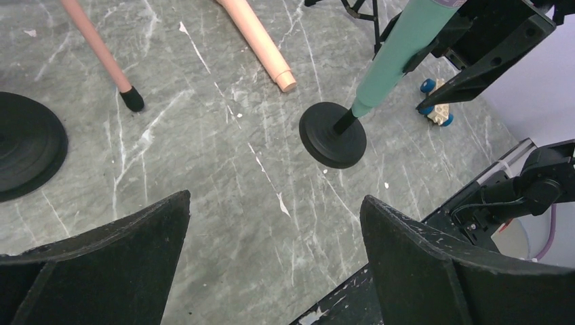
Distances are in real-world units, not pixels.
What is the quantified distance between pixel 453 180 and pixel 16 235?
598mm

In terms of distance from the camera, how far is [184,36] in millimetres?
425

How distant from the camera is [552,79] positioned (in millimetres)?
609

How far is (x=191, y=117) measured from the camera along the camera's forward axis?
1.229ft

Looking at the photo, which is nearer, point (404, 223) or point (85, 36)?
point (404, 223)

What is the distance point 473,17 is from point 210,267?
1.260 ft

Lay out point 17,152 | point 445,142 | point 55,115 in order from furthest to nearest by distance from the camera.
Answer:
point 445,142 > point 55,115 > point 17,152

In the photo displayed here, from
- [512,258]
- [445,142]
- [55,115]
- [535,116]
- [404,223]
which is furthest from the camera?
[535,116]

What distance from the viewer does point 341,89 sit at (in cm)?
50.4

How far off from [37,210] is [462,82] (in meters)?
0.440

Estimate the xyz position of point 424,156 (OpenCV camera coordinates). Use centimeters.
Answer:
(24.3, -1.5, 51.3)

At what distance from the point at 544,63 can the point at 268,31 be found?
58.5 cm

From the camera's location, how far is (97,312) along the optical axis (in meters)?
0.075

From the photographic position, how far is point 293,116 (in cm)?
43.8

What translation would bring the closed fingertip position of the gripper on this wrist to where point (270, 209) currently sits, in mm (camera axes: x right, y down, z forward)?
(-14, 38, 213)

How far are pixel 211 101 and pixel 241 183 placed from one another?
0.403ft

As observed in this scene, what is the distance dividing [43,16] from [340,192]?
0.438 m

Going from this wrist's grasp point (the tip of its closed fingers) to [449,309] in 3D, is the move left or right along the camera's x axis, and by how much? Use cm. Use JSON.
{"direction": "right", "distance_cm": 4.5}

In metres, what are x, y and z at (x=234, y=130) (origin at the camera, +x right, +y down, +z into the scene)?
(-0.070, -0.045, 0.390)

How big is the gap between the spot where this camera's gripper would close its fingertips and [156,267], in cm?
6.2

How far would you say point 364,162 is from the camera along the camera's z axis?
45.4 centimetres

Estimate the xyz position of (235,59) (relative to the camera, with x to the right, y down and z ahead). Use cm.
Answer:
(-7.7, -15.8, 44.2)

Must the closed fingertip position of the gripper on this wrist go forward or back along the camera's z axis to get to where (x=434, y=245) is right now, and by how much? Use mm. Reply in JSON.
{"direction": "back", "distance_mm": 66}

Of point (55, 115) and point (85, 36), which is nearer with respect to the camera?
point (85, 36)

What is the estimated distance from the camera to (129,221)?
10.0cm

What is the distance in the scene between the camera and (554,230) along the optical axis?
21.49 inches

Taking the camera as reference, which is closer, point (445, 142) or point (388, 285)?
point (388, 285)
